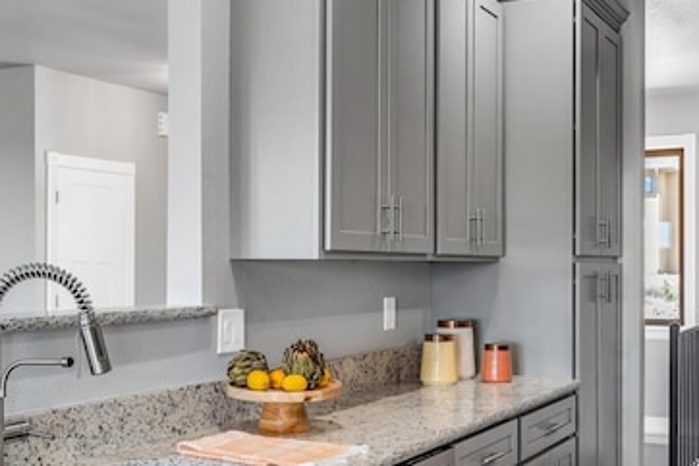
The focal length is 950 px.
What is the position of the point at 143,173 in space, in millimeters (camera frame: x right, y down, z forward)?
(-1723, -500, 8127)

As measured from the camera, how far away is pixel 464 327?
12.3ft

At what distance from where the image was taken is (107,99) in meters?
7.78

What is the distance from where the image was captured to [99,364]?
194 cm

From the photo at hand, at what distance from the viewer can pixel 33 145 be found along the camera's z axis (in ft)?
23.5

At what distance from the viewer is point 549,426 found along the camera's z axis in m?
3.41

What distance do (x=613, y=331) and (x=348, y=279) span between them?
143cm

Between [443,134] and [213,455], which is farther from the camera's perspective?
[443,134]

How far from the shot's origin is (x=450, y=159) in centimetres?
338

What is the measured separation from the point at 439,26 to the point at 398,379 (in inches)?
53.1

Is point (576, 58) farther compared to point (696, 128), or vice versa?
point (696, 128)

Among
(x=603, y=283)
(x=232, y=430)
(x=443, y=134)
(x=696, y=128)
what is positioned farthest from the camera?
(x=696, y=128)

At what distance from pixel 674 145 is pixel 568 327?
170 inches

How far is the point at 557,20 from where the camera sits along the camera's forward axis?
380 cm

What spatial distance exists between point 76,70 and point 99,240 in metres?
1.32

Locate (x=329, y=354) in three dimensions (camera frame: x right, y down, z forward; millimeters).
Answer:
(-69, 421, 3286)

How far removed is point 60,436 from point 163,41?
460 centimetres

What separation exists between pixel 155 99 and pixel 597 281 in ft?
17.5

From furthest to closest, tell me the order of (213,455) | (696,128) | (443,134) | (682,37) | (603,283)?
1. (696,128)
2. (682,37)
3. (603,283)
4. (443,134)
5. (213,455)

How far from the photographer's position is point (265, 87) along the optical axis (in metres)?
2.72

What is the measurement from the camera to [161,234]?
8.22 m

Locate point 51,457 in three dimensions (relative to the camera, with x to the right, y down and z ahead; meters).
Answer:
(-0.65, 0.49, 2.10)

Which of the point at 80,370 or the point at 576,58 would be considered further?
the point at 576,58
